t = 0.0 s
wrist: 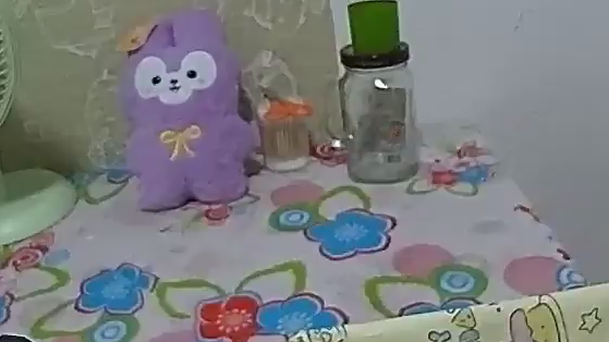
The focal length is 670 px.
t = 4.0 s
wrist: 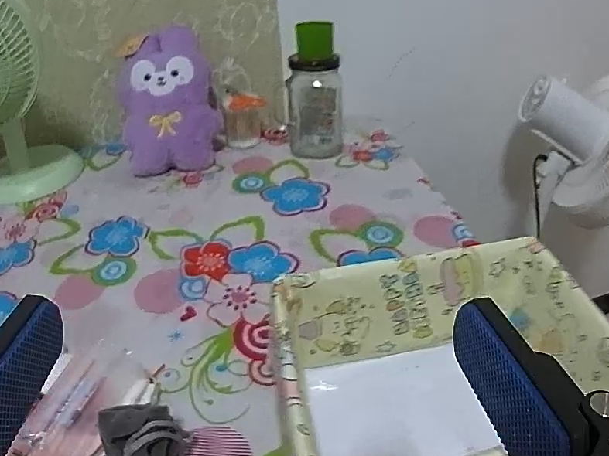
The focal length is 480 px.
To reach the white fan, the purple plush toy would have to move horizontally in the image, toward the right.
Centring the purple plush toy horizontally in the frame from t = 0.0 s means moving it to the right.
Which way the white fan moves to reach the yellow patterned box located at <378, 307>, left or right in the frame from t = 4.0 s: left.
